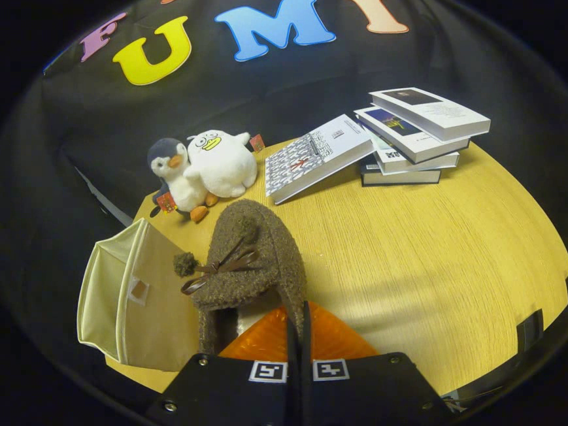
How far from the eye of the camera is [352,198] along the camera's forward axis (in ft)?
1.279

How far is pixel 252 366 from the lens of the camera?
0.064 m

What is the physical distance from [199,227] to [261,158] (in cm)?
28.4

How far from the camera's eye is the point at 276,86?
24.13 inches

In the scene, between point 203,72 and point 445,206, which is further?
point 203,72

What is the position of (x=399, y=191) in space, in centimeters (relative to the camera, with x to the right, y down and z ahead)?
(21.4, -4.8, 36.0)

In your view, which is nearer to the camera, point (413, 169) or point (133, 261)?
point (133, 261)

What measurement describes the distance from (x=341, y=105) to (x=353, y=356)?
0.810 m

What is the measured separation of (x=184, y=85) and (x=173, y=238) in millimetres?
594

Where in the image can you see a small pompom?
[245, 230]

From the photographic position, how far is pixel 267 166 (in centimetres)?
51.7

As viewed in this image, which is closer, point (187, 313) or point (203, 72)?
point (187, 313)

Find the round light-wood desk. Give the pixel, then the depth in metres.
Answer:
[429,272], 0.249 metres

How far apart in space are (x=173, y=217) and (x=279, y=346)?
0.590 metres

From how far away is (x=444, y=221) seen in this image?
0.287 m

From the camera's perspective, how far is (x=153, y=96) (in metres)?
0.564

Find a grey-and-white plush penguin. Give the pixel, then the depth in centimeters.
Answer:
(172, 174), 44.8 centimeters

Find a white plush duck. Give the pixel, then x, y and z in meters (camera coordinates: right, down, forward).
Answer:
(221, 161), at (-0.145, -0.137, 0.466)

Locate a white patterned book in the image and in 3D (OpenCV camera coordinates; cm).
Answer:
(312, 157), at (5.7, -12.9, 42.0)

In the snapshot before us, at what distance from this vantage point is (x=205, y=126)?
0.698 m

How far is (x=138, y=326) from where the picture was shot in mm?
188

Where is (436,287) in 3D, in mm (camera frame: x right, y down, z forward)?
(214, 119, 230)
